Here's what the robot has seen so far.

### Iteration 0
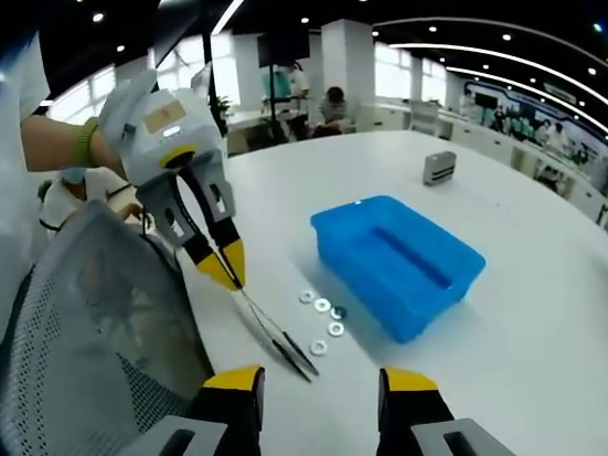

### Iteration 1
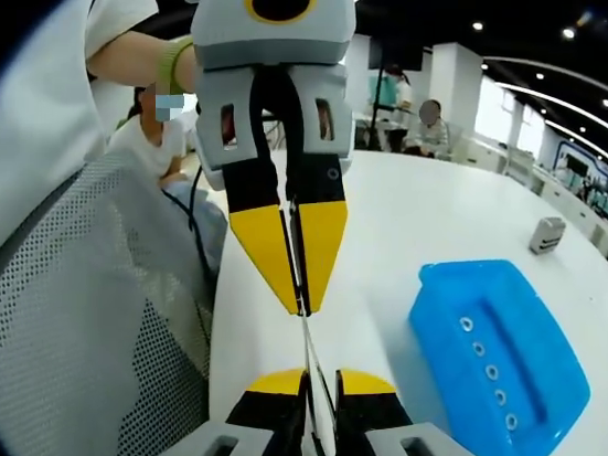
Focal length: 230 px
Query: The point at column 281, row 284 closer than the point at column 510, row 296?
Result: yes
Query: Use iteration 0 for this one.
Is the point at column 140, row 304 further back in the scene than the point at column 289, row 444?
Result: yes
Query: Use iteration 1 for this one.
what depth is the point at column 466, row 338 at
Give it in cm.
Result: About 10.1 cm from the camera.
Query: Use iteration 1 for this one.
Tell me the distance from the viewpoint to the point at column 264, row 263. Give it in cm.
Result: 8.8 cm or so.
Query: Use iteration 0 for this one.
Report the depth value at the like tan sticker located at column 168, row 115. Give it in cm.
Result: It's roughly 11.8 cm from the lens.
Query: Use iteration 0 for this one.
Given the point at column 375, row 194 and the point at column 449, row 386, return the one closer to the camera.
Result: It looks like the point at column 449, row 386 is nearer.
